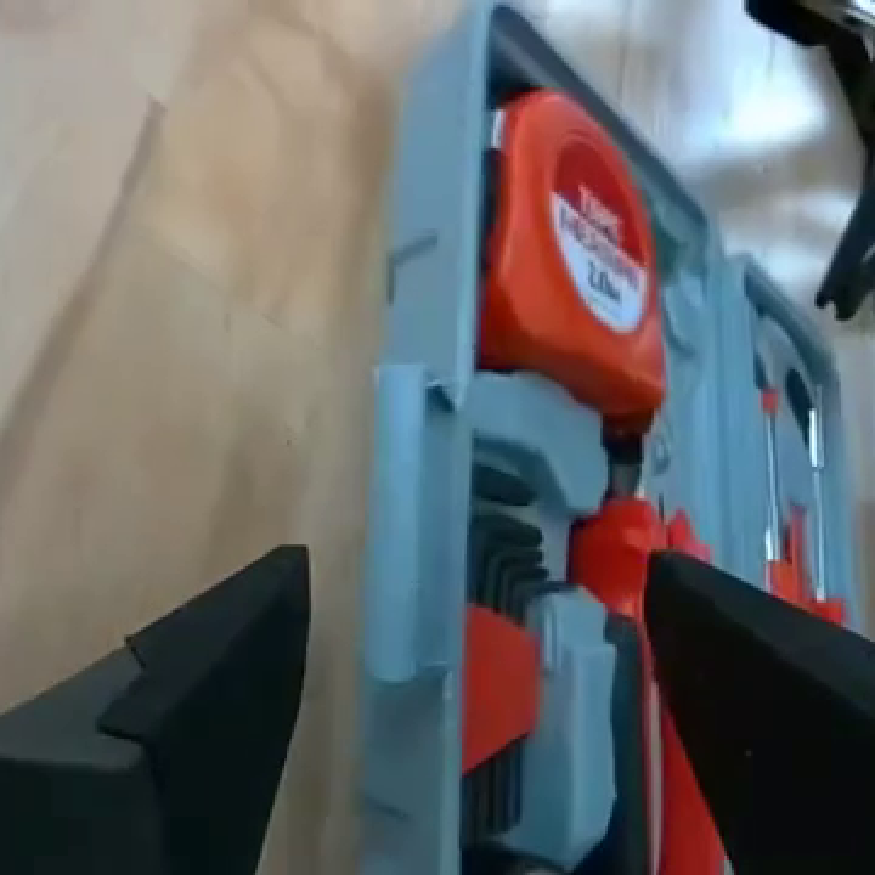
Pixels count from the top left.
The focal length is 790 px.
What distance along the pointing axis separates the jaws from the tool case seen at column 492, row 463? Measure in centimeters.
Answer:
Approximately 3.1cm.
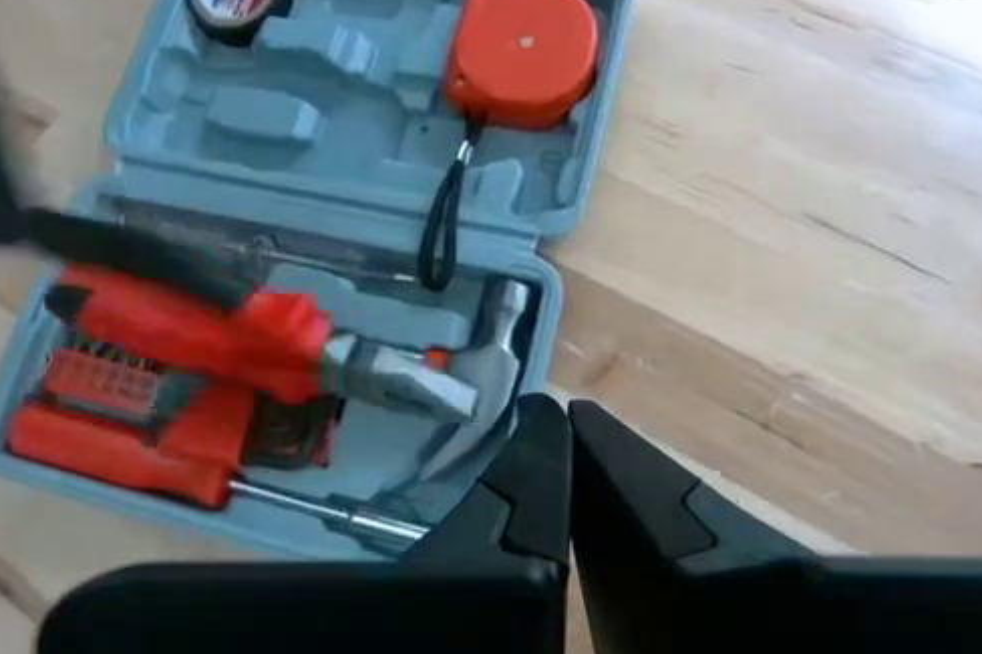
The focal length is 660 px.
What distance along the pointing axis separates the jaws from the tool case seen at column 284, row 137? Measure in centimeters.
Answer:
Approximately 18.4cm.
